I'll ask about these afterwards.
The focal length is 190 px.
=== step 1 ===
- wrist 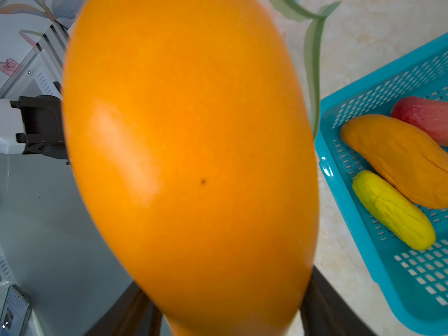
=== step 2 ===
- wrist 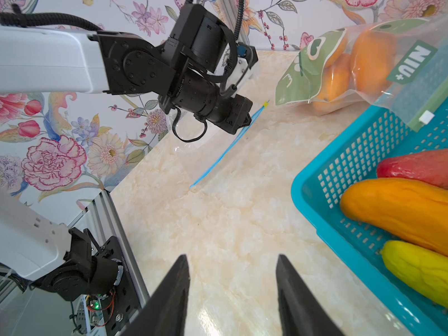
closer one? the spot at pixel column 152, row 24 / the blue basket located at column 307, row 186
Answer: the blue basket located at column 307, row 186
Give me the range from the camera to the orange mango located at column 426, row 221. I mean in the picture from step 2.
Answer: approximately 19.2 centimeters
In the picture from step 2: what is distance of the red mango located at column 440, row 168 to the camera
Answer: approximately 21.8 centimeters
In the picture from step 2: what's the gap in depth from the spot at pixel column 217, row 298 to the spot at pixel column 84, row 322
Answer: approximately 9.8 centimeters
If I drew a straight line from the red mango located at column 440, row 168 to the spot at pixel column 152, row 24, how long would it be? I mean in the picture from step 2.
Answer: approximately 72.1 centimeters
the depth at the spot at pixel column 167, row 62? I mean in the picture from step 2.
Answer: approximately 24.2 centimeters
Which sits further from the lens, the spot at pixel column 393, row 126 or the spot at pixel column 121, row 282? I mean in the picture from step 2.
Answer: the spot at pixel column 121, row 282
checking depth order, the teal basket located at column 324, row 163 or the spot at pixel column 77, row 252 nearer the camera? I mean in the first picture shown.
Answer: the teal basket located at column 324, row 163
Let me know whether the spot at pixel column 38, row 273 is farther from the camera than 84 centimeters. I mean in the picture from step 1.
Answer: no
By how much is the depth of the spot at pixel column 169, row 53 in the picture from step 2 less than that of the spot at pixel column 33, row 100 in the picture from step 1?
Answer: 4.5 centimeters
